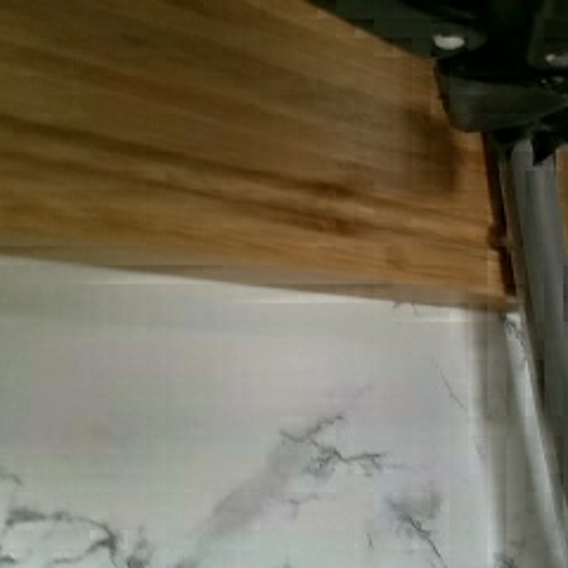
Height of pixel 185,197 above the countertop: 0.019 m
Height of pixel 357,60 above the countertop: 0.020 m
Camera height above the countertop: 0.173 m
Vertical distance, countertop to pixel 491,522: 0.000 m
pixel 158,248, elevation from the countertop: 0.018 m
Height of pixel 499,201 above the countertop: 0.020 m
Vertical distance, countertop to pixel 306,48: 0.020 m
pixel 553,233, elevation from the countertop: 0.037 m
